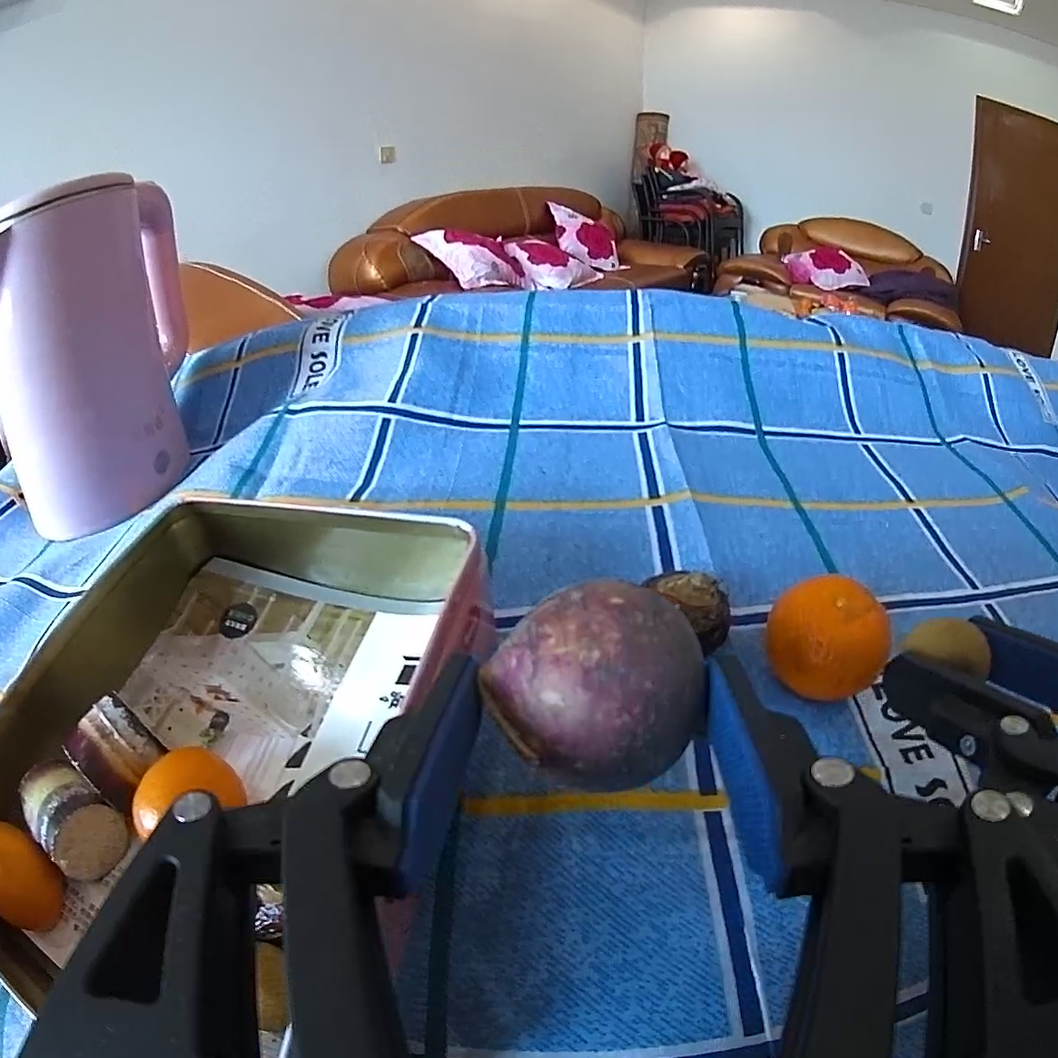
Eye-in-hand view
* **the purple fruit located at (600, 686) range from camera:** 0.101 m
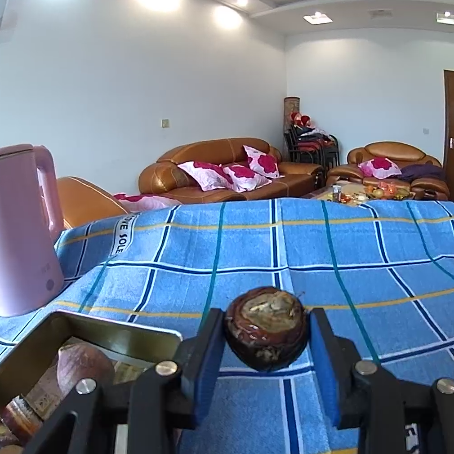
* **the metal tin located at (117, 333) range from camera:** 0.195 m
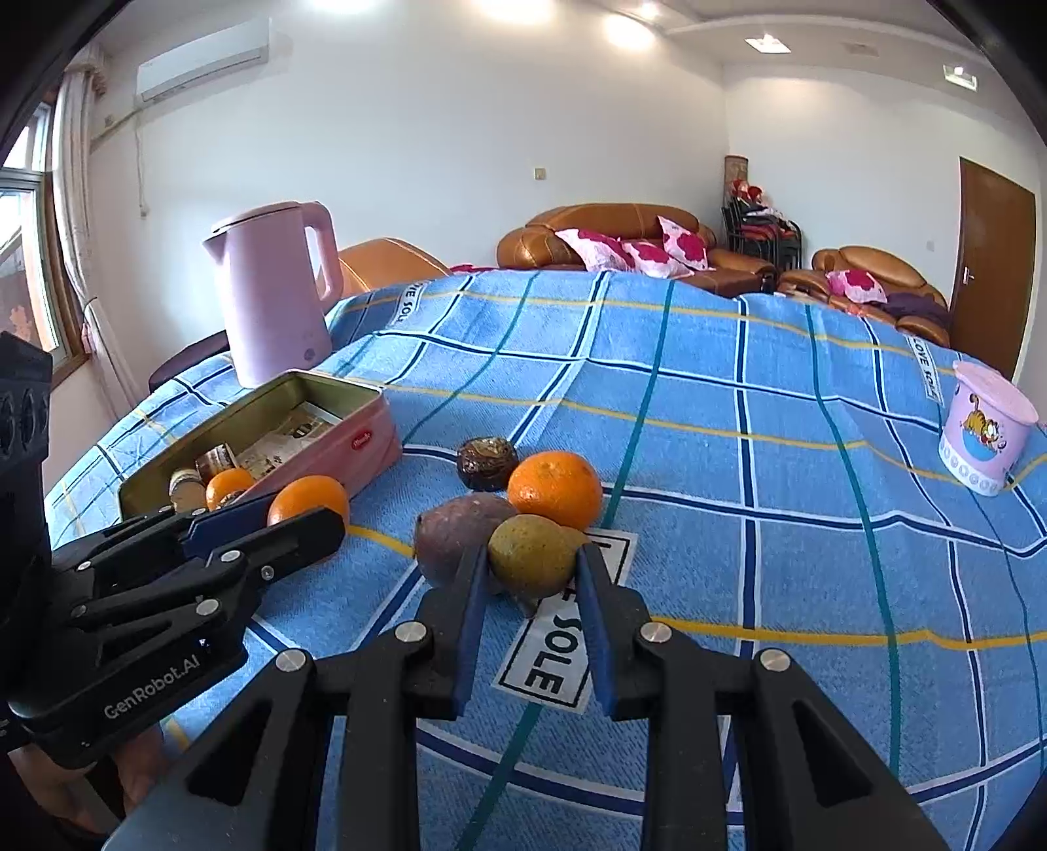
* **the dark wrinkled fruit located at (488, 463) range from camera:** 0.227 m
